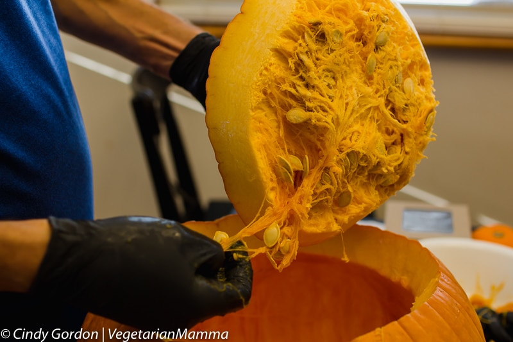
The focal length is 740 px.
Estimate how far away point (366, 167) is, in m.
0.65
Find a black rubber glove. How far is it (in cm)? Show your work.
Pixel: (142, 273)
Opposite edges: (43, 259), (249, 286)
Span in the image = √((249 − 43)² + (286 − 259)²) = 208 px
Actual span ≈ 15.2 cm
Distance from the camera = focal length × actual span / span in the image = 740 × 15.2 / 208 = 54.1 cm
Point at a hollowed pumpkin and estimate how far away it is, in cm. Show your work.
Pixel: (348, 292)
Opposite edges: (199, 323), (466, 298)
Span in the image = √((466 − 199)² + (323 − 298)²) = 268 px
Actual span ≈ 25.4 cm
Distance from the camera = focal length × actual span / span in the image = 740 × 25.4 / 268 = 70.1 cm
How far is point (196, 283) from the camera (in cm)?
54.8
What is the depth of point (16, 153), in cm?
66.4
